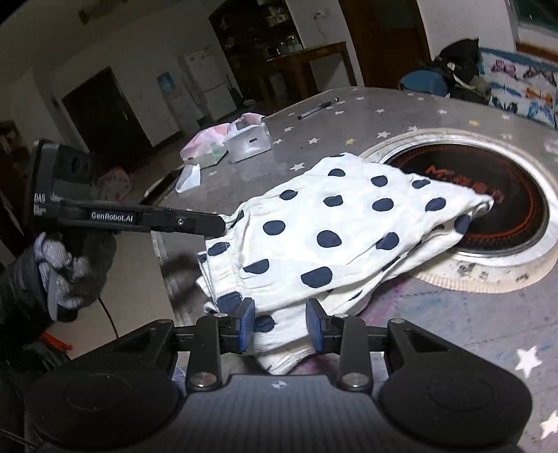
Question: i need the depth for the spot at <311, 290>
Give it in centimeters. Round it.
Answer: Estimated at 17 cm.

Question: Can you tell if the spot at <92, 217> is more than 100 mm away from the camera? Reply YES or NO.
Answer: YES

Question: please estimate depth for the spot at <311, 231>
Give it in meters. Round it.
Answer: Maybe 0.21 m.

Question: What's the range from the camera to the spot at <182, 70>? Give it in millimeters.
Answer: That's 3547 mm.

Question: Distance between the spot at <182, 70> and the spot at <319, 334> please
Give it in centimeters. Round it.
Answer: I get 486 cm.

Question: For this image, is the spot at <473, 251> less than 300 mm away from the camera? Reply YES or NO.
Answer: YES

